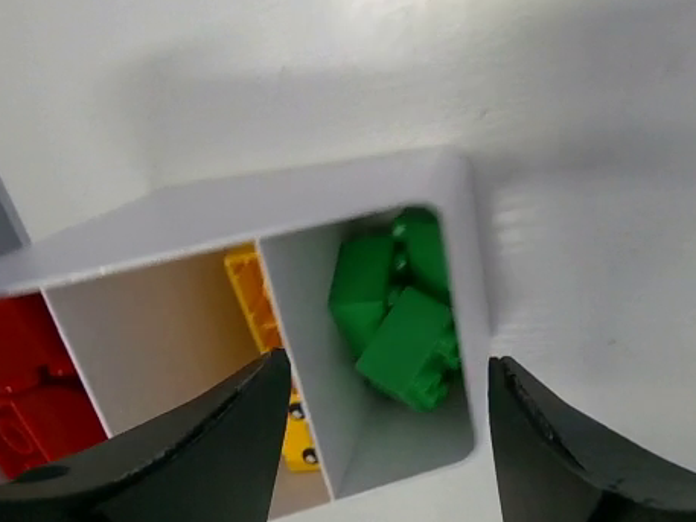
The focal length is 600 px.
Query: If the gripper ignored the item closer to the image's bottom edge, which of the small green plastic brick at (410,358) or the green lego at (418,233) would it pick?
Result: the green lego
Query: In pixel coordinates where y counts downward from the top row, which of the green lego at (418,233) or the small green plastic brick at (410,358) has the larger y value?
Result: the small green plastic brick
